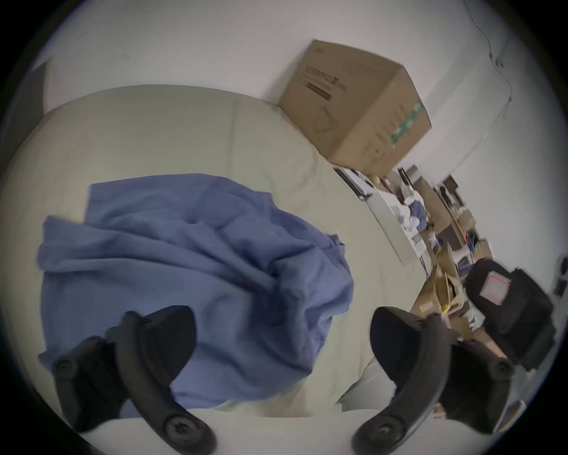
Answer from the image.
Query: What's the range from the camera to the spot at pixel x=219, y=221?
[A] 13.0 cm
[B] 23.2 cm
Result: B
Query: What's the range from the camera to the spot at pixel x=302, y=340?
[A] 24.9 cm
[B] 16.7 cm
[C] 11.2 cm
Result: B
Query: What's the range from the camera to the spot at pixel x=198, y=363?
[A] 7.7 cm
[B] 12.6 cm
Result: B
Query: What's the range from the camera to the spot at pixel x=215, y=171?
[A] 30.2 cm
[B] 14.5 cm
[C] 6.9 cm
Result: A
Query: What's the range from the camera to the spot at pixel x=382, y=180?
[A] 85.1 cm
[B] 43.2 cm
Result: A
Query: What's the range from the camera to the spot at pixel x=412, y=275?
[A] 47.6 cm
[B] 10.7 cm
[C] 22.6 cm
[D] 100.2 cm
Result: A
